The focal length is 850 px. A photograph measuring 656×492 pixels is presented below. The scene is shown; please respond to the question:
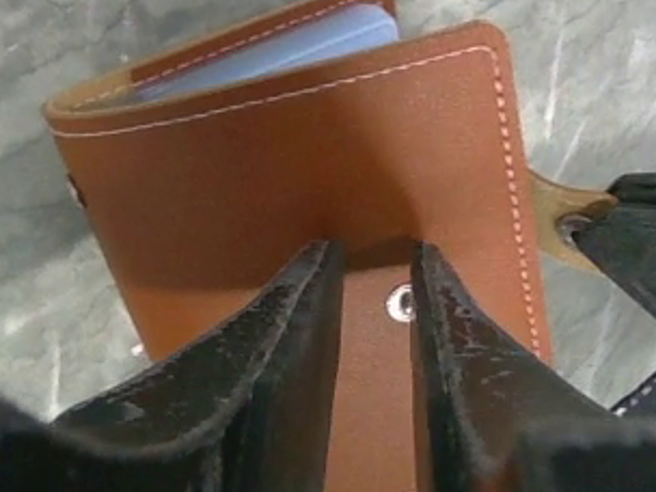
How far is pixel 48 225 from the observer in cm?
16.1

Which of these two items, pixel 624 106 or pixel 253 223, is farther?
pixel 624 106

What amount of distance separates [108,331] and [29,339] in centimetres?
1.5

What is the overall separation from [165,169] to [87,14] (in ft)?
0.11

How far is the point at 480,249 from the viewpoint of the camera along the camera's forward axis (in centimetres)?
15.7

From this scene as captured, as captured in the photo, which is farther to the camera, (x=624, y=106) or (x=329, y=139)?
(x=624, y=106)

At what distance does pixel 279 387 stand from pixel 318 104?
6.2cm

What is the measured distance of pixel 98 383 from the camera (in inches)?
7.09

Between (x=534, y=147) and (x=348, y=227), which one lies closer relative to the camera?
(x=348, y=227)

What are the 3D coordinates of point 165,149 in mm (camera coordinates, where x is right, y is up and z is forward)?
(-25, 15, 135)

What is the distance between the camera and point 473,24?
5.34 inches

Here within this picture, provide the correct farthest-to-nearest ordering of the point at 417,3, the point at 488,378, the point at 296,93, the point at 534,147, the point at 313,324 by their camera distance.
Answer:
1. the point at 534,147
2. the point at 417,3
3. the point at 296,93
4. the point at 313,324
5. the point at 488,378

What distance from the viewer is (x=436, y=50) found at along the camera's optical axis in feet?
0.44

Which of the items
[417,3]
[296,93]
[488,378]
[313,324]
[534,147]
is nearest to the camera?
[488,378]

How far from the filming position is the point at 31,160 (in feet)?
0.51

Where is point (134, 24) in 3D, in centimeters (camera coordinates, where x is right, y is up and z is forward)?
(-3.5, 4.0, 15.4)

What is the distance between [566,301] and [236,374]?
190 millimetres

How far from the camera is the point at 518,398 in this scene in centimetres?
8.1

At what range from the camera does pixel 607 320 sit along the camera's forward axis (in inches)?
10.93

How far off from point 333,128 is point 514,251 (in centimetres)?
4.4

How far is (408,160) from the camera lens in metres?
0.14

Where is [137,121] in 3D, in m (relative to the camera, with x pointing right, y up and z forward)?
(-0.029, 0.019, 0.133)

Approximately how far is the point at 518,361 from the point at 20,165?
10.1cm
